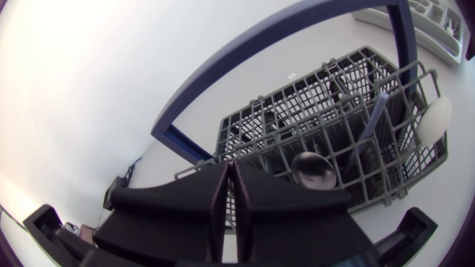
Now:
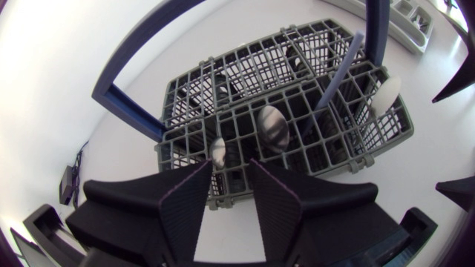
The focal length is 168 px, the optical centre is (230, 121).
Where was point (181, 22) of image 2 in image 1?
hidden
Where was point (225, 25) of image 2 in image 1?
[276, 55]
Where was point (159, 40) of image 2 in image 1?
hidden
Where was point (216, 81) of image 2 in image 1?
[266, 118]
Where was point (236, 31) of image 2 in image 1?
[286, 61]
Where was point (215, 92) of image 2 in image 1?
[265, 128]
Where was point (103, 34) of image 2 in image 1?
[159, 62]
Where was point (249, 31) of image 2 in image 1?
[298, 60]
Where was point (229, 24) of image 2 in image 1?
[279, 54]
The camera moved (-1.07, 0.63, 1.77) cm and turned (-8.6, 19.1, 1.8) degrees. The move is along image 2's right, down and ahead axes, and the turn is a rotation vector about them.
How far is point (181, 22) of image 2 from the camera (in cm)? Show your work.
Same point in image 1: hidden, so can't triangulate
Depth ≈ 49.0 cm
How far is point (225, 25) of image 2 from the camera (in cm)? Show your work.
Same point in image 1: (276, 55)
Lens distortion: too large to triangulate
Depth ≈ 42.4 cm
